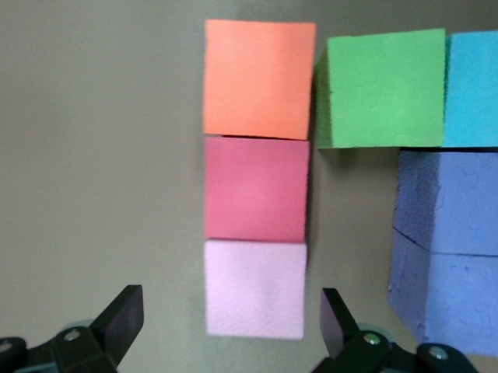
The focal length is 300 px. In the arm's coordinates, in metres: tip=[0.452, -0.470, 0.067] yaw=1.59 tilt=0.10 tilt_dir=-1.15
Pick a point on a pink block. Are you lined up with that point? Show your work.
Pink block: at (254, 279)
Spot straight below the gripper: (237, 288)
Offset right in the picture ~ 0.011 m
Offset up in the picture ~ 0.006 m
Picture right, in the arm's axes = (cos(yaw), sin(yaw)) = (cos(1.59), sin(1.59)) = (-0.019, 1.000)
Picture up, in the arm's axes = (-sin(yaw), cos(yaw)) = (-1.000, -0.019)
Move = offset right * picture right + offset up * picture up = 0.011 * (-0.019, 1.000) + 0.006 * (-1.000, -0.019) = (-0.006, 0.011) m
Target = tip + move = (0.452, -0.470) + (-0.006, 0.011) = (0.446, -0.459) m
Length of the move = sqrt((-0.006)**2 + 0.011**2) = 0.013 m
Lined up (within 0.02 m)? 0.013 < 0.02, so yes
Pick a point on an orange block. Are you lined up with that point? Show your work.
Orange block: at (258, 71)
Spot straight below the gripper: (237, 288)
Offset right in the picture ~ 0.015 m
Offset up in the picture ~ 0.126 m
Picture right, in the arm's axes = (cos(yaw), sin(yaw)) = (cos(1.59), sin(1.59)) = (-0.019, 1.000)
Picture up, in the arm's axes = (-sin(yaw), cos(yaw)) = (-1.000, -0.019)
Move = offset right * picture right + offset up * picture up = 0.015 * (-0.019, 1.000) + 0.126 * (-1.000, -0.019) = (-0.126, 0.013) m
Target = tip + move = (0.452, -0.470) + (-0.126, 0.013) = (0.326, -0.457) m
Length of the move = sqrt((-0.126)**2 + 0.013**2) = 0.127 m
Lined up (within 0.02 m)? 0.127 >= 0.02, so no
